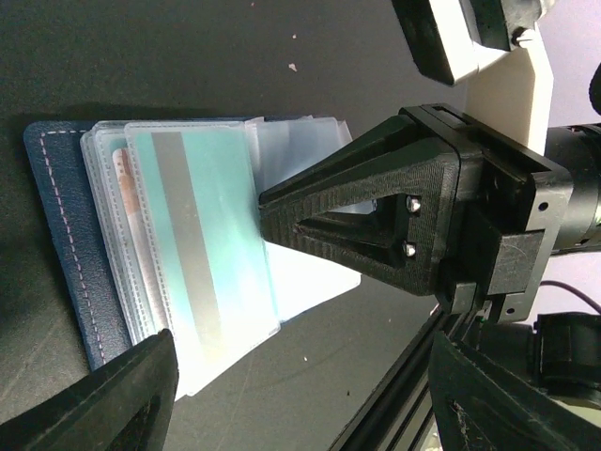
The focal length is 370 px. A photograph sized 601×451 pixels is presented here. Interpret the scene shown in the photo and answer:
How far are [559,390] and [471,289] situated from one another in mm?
318

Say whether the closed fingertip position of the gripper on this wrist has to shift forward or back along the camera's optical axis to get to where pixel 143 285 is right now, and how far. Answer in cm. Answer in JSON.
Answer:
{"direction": "forward", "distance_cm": 2.9}

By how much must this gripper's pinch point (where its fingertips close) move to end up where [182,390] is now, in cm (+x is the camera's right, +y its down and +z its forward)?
(-4.4, 2.6, 3.8)

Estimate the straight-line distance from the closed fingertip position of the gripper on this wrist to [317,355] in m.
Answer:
0.128

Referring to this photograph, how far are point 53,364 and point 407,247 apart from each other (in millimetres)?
128

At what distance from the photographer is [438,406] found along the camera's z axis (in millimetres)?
89

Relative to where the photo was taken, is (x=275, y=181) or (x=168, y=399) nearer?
(x=168, y=399)

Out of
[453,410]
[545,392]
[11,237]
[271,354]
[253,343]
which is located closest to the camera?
[453,410]

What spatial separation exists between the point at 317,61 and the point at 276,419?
0.202m

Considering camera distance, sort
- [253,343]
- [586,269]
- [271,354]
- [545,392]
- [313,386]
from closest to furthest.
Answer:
1. [253,343]
2. [271,354]
3. [313,386]
4. [545,392]
5. [586,269]

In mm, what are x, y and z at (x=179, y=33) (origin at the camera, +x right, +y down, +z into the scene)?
(-49, -79, 147)

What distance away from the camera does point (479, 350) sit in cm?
42.0

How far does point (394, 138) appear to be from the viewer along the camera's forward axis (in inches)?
6.24

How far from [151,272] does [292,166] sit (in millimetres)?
83

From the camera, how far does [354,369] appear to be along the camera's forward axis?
0.814 feet

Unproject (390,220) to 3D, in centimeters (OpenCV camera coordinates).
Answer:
(4.1, -0.4, 17.0)

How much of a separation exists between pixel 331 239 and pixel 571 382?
343 mm

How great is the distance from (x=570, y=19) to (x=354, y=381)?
2.075ft

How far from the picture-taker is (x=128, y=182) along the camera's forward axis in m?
0.119

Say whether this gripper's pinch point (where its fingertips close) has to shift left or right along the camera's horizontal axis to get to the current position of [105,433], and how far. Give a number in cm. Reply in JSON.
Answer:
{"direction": "left", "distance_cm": 3.5}

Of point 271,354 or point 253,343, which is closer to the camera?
point 253,343

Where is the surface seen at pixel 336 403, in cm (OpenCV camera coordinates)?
(2.2, 11.0, 23.0)

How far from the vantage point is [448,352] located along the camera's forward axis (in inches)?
3.29

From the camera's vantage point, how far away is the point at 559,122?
0.586 meters

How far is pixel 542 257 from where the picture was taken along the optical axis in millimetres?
124

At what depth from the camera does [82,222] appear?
0.118 metres
